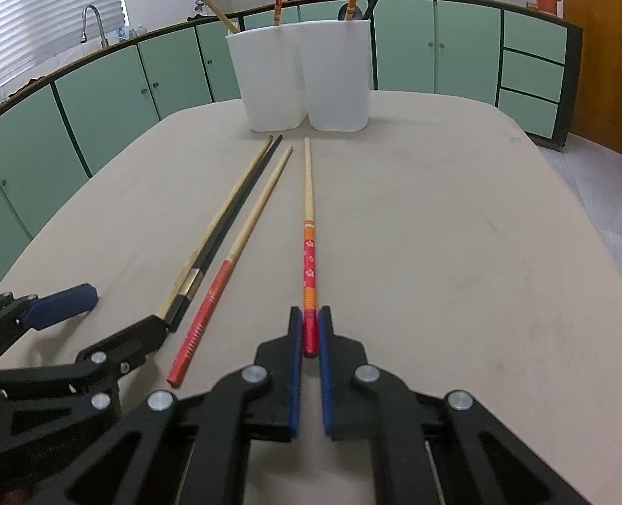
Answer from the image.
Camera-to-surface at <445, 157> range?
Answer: 247 millimeters
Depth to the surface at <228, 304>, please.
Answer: 159 millimeters
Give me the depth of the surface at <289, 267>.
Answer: 174 millimeters
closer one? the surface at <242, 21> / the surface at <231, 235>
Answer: The surface at <231, 235>
